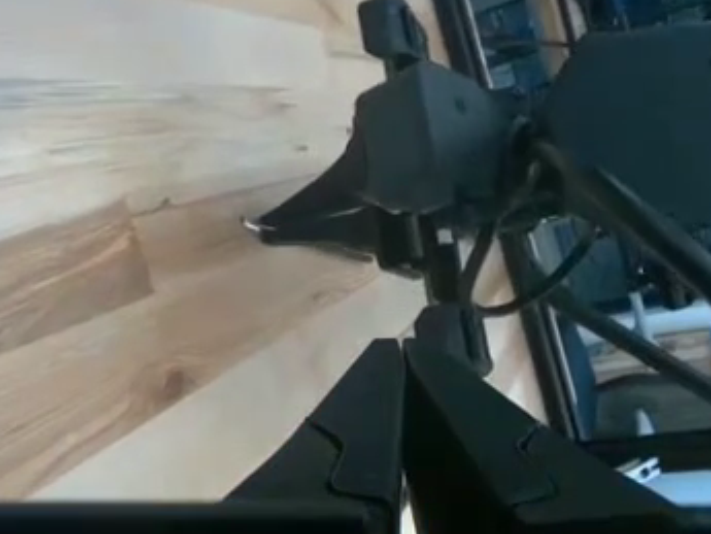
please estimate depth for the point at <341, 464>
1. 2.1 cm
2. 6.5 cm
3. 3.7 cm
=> 2
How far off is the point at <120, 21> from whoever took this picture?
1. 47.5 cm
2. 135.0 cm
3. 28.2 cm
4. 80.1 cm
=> 3
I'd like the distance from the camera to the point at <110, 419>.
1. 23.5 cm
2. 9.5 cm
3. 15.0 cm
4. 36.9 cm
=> 1
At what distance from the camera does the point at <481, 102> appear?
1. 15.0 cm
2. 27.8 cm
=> 2
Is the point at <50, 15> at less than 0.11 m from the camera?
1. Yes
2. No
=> 2
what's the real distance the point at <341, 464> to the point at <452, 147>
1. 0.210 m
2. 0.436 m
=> 1
